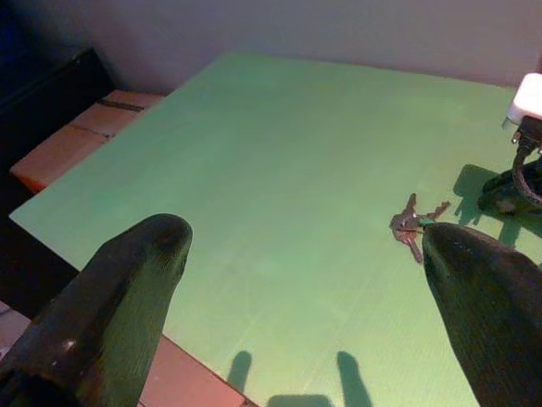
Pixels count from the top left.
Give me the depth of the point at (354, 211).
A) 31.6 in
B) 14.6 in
B

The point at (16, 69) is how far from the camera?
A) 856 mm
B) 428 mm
A

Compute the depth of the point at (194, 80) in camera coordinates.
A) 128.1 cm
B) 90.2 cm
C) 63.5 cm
C

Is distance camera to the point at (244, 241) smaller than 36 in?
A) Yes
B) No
A

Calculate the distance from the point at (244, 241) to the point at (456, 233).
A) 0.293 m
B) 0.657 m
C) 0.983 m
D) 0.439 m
A

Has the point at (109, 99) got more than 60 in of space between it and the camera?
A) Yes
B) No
B

